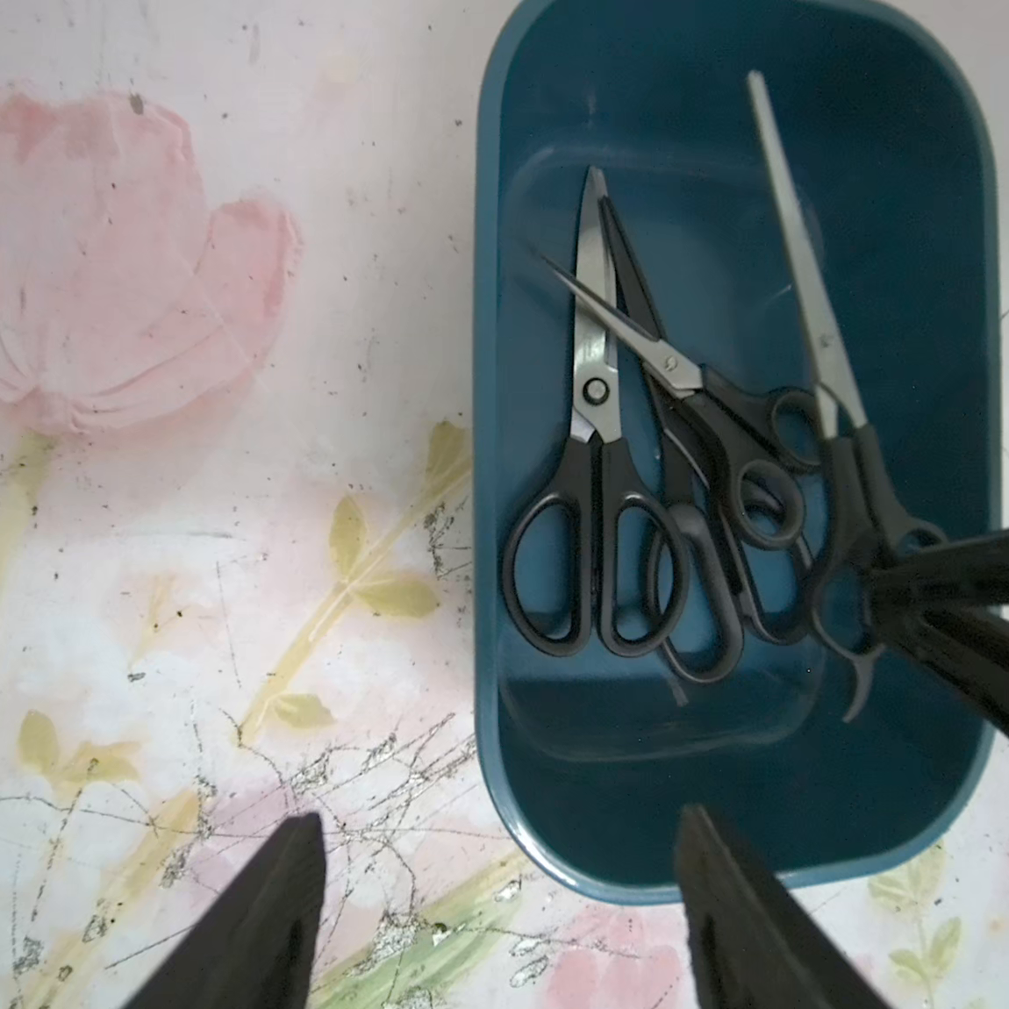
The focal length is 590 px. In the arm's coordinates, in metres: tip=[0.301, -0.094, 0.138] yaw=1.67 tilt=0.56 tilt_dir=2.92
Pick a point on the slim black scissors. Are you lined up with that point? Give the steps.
Slim black scissors: at (597, 488)
Spot straight below the gripper: (439, 682)
Gap right in the picture ~ 0.058 m
Gap up in the picture ~ 0.068 m
Picture right, in the arm's axes = (cos(yaw), sin(yaw)) = (cos(1.67), sin(1.67)) = (-0.099, 0.995)
Picture up, in the arm's axes = (-sin(yaw), cos(yaw)) = (-0.995, -0.099)
Move = gap right * picture right + gap up * picture up = 0.058 * (-0.099, 0.995) + 0.068 * (-0.995, -0.099) = (-0.073, 0.051) m
New position = tip + move = (0.301, -0.094) + (-0.073, 0.051) = (0.228, -0.043) m
Length of the move = sqrt((-0.073)**2 + 0.051**2) = 0.089 m
Lined up (within 0.02 m)? 0.089 >= 0.02, so no
